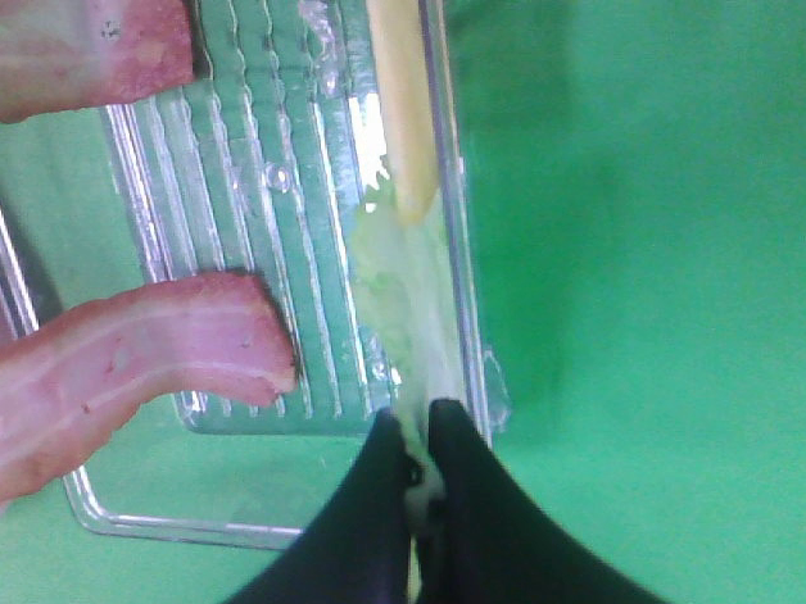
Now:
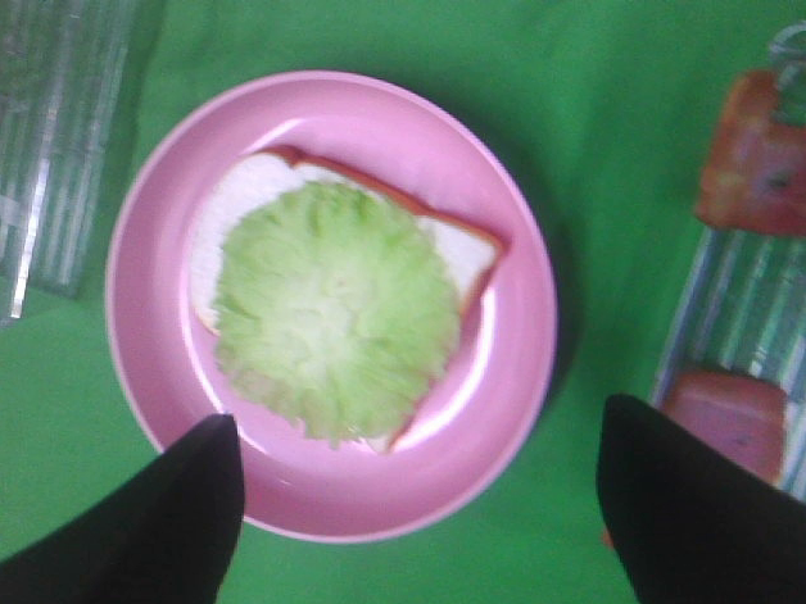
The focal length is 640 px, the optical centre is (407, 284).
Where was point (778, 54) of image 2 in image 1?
out of view
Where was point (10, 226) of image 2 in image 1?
out of view
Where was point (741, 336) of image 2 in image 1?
[196, 223]
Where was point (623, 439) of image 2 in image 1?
on the gripper
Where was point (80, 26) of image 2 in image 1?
out of view
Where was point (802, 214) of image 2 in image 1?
[152, 60]
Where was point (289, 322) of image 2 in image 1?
out of view
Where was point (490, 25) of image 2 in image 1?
out of view
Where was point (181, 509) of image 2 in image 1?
on the gripper
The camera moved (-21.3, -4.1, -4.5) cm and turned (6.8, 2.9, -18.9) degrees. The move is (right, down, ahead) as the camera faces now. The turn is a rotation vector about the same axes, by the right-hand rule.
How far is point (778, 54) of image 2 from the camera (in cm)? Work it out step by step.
In image 1: out of view, so can't triangulate
Depth: about 24.3 cm
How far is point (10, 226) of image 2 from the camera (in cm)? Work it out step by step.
In image 1: out of view, so can't triangulate
Depth: about 35.3 cm
